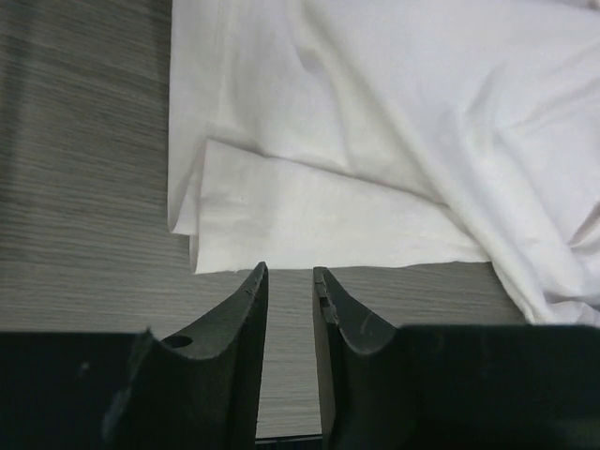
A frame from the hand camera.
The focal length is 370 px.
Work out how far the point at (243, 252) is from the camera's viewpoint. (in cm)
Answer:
21.9 centimetres
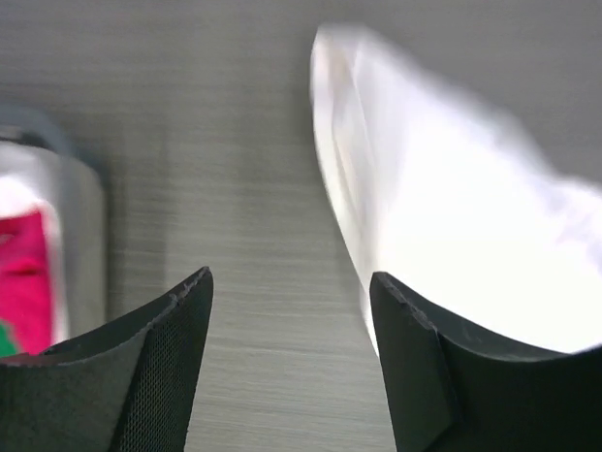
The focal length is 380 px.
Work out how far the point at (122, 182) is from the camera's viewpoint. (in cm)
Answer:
35.2 centimetres
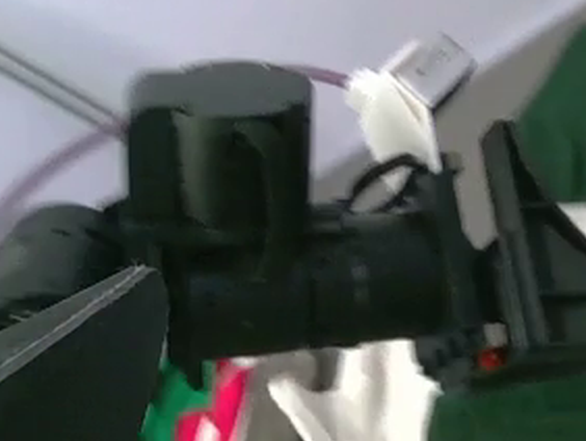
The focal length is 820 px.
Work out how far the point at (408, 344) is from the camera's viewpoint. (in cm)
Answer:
78.4 centimetres
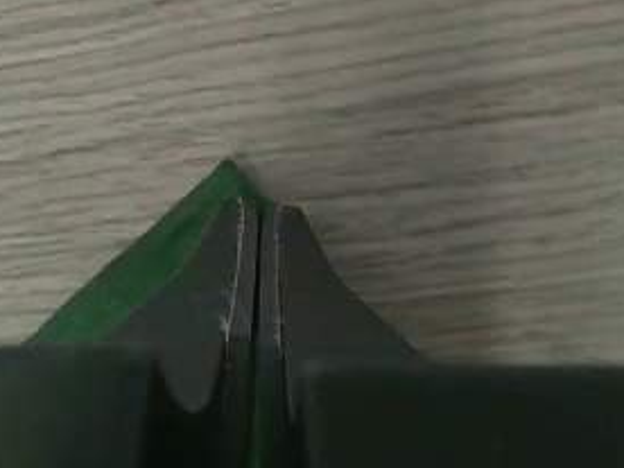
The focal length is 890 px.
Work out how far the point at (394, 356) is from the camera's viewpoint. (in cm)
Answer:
8.7 centimetres
